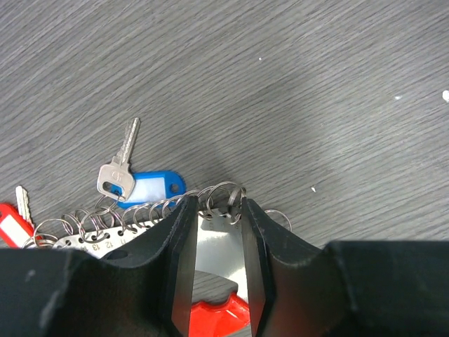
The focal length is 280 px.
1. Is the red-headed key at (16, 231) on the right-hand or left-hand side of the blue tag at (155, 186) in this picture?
left
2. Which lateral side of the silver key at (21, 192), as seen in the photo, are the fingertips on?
right
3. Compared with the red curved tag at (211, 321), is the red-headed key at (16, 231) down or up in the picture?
up
